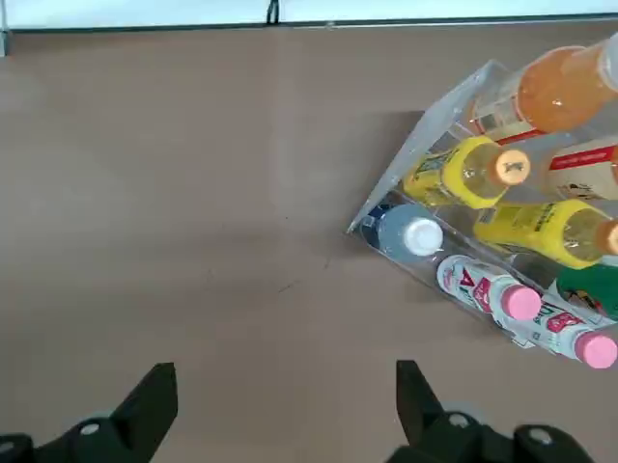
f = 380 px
If you set aside whichever of the orange cap seen at <512, 164> and the green bottle seen at <591, 286> is farther from the camera, is the orange cap seen at <512, 164> what remains? Answer: yes
Hit the green bottle seen at <591, 286> from its left side, as seen in the image: would it move toward the picture's middle? Answer: no
